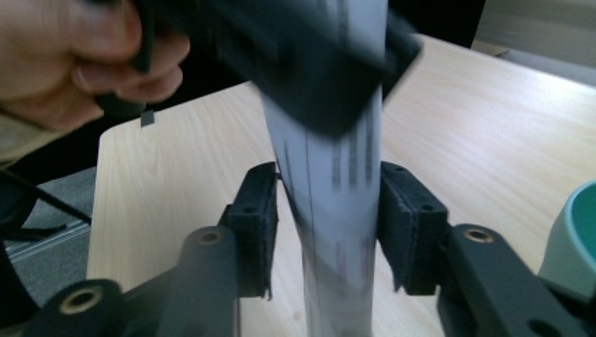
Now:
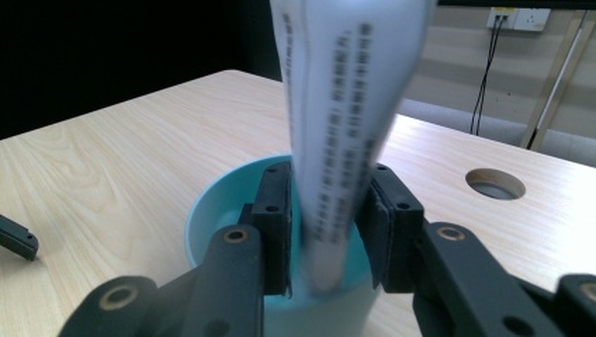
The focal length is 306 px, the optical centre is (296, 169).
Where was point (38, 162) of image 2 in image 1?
[254, 118]
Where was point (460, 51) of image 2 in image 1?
out of view
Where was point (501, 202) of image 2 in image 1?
out of view
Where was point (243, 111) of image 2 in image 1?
[440, 85]
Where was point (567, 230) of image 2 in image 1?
out of view
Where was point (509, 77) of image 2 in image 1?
out of view
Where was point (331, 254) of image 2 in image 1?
moved
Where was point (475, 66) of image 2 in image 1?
out of view
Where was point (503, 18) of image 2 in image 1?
out of view
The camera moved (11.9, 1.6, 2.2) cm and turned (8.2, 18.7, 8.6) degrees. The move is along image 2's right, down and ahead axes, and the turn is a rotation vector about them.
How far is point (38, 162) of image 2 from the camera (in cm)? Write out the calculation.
Same point in image 1: (254, 118)
Lens distortion: small
Corrected for the turn = (254, 118) rotated by (-8.2, -18.7, -8.6) degrees = (140, 175)
Parallax in x = 140 − 38 = 102 px
Pixels from centre = 140 − 296 = -156 px
Depth = (focal length × move right − pixels from centre × move ahead) / parallax = (306 × 11.9 − (-156) × 2.2) / 102 = (3641.4 − (-343.2)) / 102 = 3984.6 / 102 = 39.1 cm
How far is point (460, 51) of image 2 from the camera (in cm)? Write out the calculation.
Same point in image 1: out of view, so can't triangulate
Depth by eye ≈ 126.5 cm
